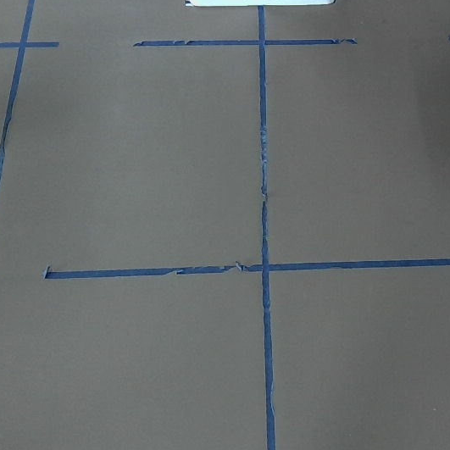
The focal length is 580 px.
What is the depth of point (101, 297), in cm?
80.9
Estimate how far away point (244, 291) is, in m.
0.819
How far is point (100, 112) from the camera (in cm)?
92.8
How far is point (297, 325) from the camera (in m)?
0.805
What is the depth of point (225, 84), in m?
0.962
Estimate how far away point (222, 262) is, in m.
0.839
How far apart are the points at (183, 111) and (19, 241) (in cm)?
31.0
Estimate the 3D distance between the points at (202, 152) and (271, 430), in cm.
41.7
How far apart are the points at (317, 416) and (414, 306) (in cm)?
20.0
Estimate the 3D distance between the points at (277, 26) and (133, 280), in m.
0.494
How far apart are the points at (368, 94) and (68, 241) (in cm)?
51.7
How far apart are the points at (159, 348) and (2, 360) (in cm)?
20.3
